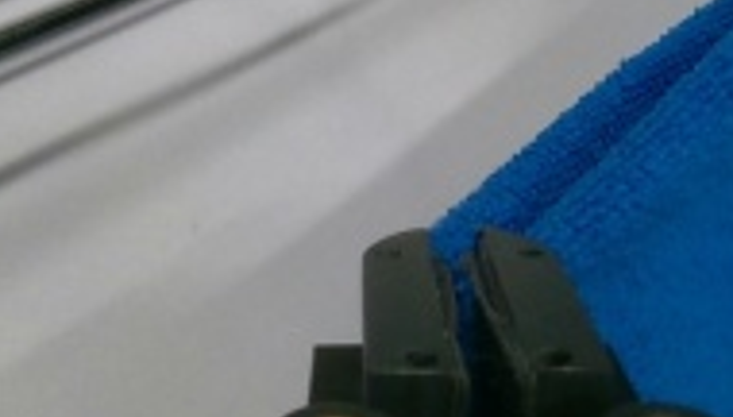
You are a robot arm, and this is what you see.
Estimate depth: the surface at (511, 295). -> about 3.3in
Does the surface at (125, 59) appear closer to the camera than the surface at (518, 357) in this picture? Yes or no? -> no
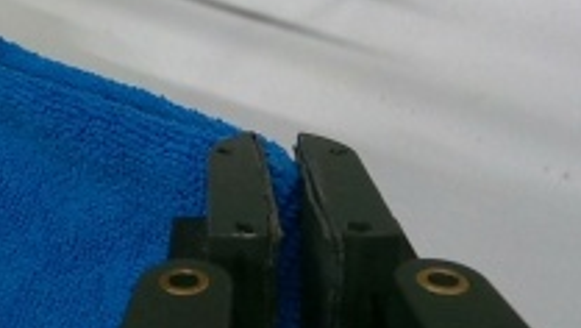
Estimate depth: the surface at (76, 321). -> about 5.5in
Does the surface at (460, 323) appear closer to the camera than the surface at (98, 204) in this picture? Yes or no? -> yes
